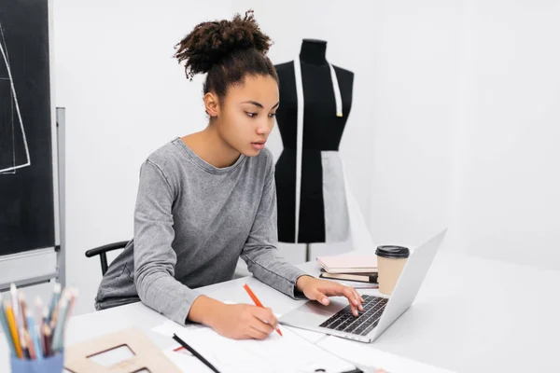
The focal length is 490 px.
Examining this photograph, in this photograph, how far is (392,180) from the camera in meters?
2.57

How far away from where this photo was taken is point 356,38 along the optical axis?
2611 millimetres

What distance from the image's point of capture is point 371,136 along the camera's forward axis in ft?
8.63

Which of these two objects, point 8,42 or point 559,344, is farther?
point 8,42

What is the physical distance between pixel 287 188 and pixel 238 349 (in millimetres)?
1266

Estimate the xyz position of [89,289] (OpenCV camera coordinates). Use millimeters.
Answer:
(-1030, 557, 2633)

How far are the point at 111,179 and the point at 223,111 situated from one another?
5.45ft

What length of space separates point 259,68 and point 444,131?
145 centimetres

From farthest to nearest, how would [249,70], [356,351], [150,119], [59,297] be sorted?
[150,119], [249,70], [356,351], [59,297]

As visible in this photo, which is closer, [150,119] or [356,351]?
[356,351]

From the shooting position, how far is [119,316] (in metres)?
0.95

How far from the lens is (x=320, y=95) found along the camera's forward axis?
2.05 metres

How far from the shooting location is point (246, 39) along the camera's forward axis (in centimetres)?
124

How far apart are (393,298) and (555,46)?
5.56ft

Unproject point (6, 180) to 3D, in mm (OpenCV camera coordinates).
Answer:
(-1018, -23, 1812)

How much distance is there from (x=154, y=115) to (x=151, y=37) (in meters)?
0.44

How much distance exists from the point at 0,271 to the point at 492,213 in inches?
81.8

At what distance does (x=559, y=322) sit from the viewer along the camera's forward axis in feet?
3.37

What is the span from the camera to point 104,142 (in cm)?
261

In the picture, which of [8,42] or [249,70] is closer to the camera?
[249,70]

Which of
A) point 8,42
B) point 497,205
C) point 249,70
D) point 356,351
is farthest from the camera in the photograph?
point 497,205

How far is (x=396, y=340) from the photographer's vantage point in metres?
0.90

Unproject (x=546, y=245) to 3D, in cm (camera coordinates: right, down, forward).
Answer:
(116, 26, 212)
